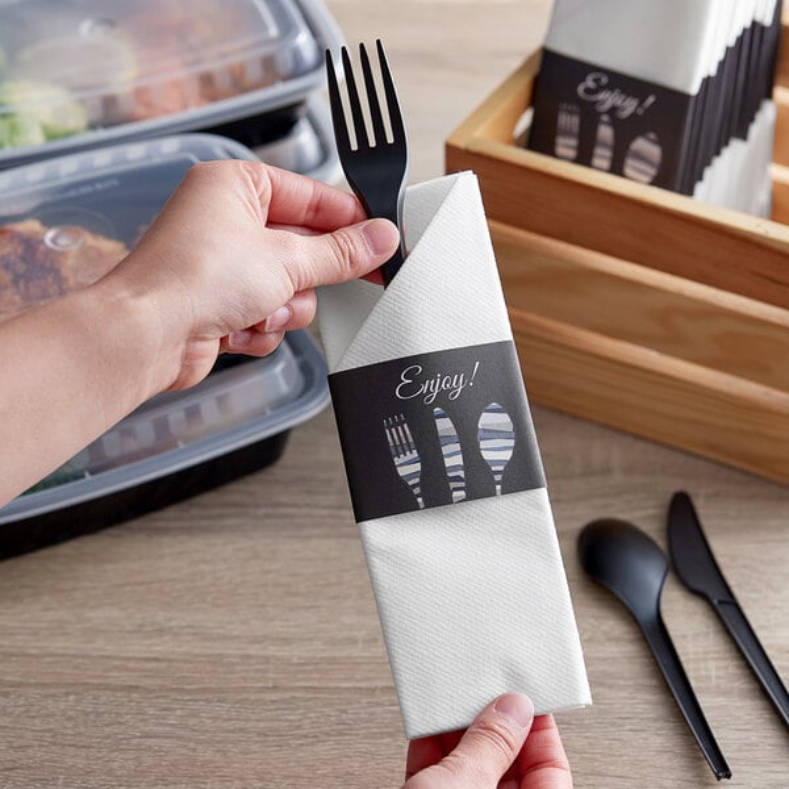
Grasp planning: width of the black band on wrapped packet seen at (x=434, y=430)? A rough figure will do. 71 millimeters
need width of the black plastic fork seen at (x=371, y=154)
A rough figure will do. 26 millimeters
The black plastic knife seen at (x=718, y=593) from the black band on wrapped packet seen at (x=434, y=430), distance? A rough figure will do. 203 millimeters
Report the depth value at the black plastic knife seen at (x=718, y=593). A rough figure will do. 796 millimeters
